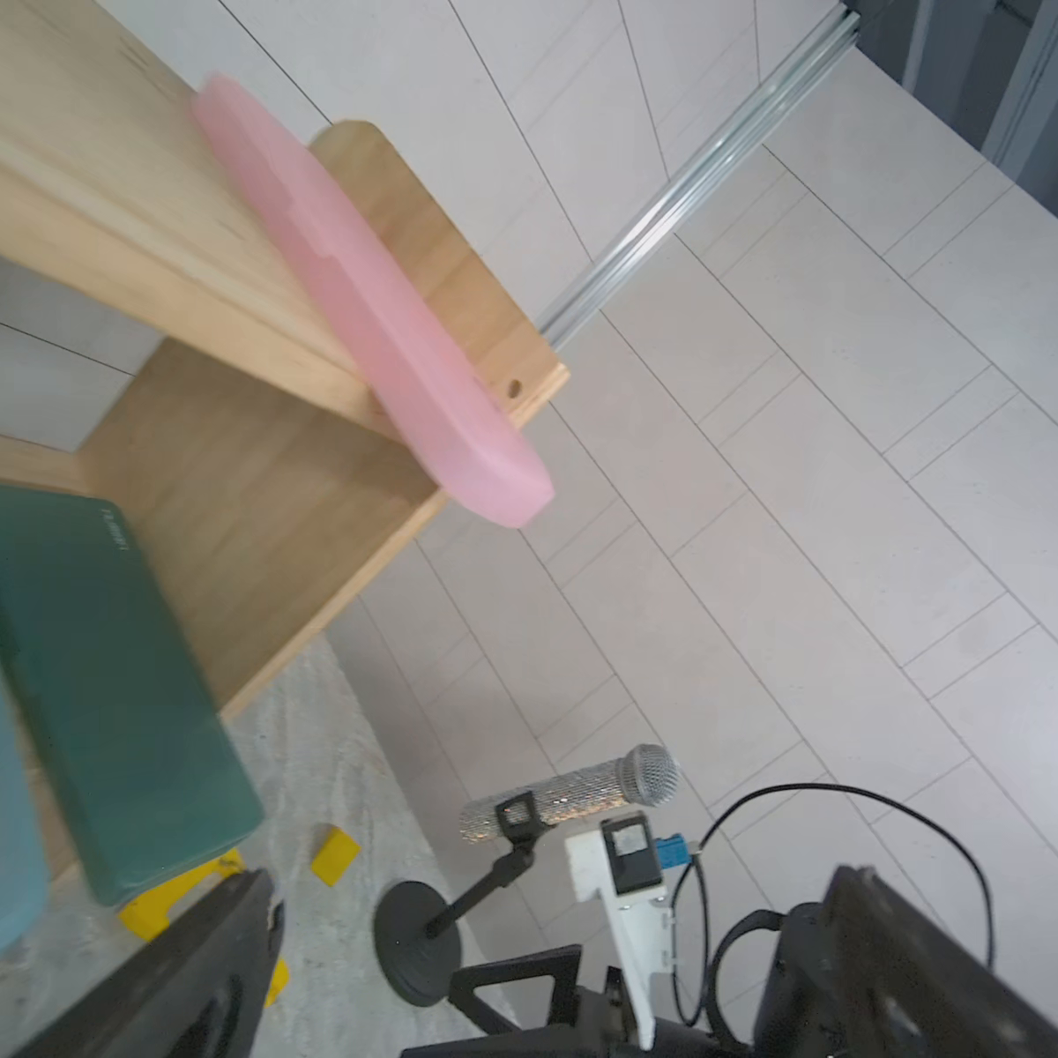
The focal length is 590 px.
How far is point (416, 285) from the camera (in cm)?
27.5
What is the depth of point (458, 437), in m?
0.18
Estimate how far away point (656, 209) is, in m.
0.69
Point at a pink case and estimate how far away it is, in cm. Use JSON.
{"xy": [464, 438], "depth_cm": 18.2}
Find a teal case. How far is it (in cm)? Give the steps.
Position in the image: (158, 799)
Edge pixels: (9, 486), (186, 869)
Span in pixels = √((186 − 9)² + (869 − 486)²) = 422 px
Actual span ≈ 20.1 cm
Distance from the camera = focal length × actual span ÷ span in pixels = 590 × 20.1 ÷ 422 = 28.1 cm
